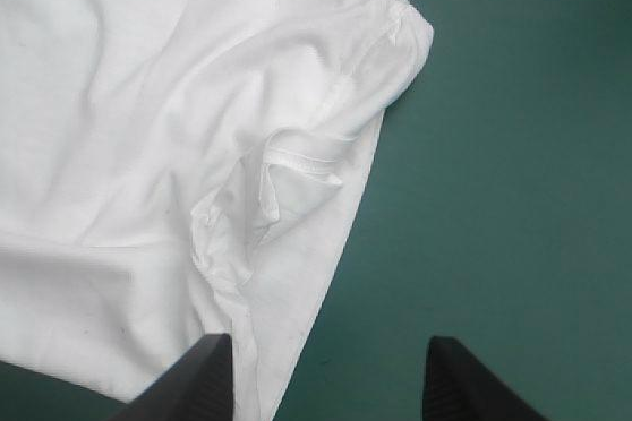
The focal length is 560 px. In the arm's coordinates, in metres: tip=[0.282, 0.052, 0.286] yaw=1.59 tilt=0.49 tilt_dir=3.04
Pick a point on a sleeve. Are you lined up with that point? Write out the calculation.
Sleeve: at (258, 231)
Where the gripper would land: (302, 327)
Error right in the picture ~ -0.024 m
Error up in the picture ~ 0.050 m
Picture right, in the arm's axes = (cos(yaw), sin(yaw)) = (cos(1.59), sin(1.59)) = (-0.019, 1.000)
Picture up, in the arm's axes = (-sin(yaw), cos(yaw)) = (-1.000, -0.019)
Move = error right * picture right + error up * picture up = -0.024 * (-0.019, 1.000) + 0.050 * (-1.000, -0.019) = (-0.050, -0.025) m
Goal = tip + move = (0.282, 0.052) + (-0.050, -0.025) = (0.232, 0.027) m
Length of the move = sqrt((-0.050)**2 + (-0.025)**2) = 0.056 m
Lined up (within 0.02 m)? 0.056 >= 0.02, so no
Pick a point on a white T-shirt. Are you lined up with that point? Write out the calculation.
White T-shirt: at (170, 138)
Where the gripper would land: (302, 327)
Error right in the picture ~ -0.078 m
Error up in the picture ~ 0.106 m
Picture right, in the arm's axes = (cos(yaw), sin(yaw)) = (cos(1.59), sin(1.59)) = (-0.019, 1.000)
Picture up, in the arm's axes = (-sin(yaw), cos(yaw)) = (-1.000, -0.019)
Move = error right * picture right + error up * picture up = -0.078 * (-0.019, 1.000) + 0.106 * (-1.000, -0.019) = (-0.105, -0.080) m
Goal = tip + move = (0.282, 0.052) + (-0.105, -0.080) = (0.177, -0.028) m
Length of the move = sqrt((-0.105)**2 + (-0.080)**2) = 0.132 m
Lined up (within 0.02 m)? 0.132 >= 0.02, so no
